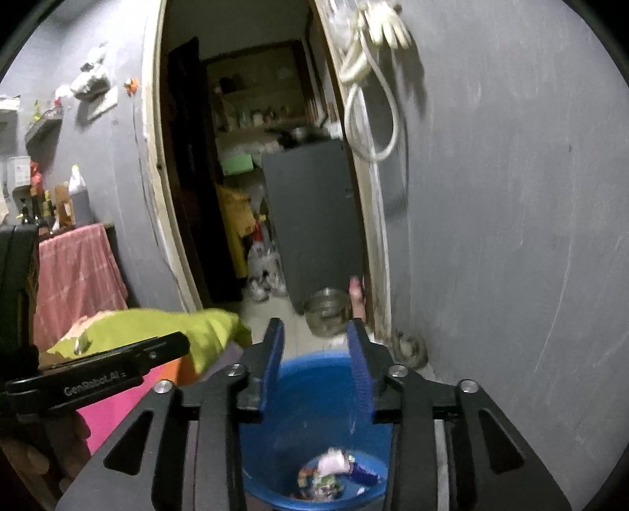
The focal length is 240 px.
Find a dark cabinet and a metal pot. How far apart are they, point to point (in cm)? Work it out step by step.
Dark cabinet: pixel (315, 220), depth ≈ 115.4 cm
Metal pot: pixel (326, 311), depth ≈ 107.0 cm
Offset in the image plane ≈ 42.2 cm
Depth offset = 115.4 − 107.0 = 8.4 cm
Total distance = √(offset in the image plane² + depth offset²) = √(42.2² + 8.4²) = 43.0 cm
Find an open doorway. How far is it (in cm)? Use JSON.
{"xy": [252, 197], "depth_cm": 178.4}
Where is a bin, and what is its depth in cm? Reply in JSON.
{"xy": [315, 397], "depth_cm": 38.9}
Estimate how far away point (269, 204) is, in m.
1.096
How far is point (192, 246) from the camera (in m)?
0.895
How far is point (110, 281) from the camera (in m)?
0.607
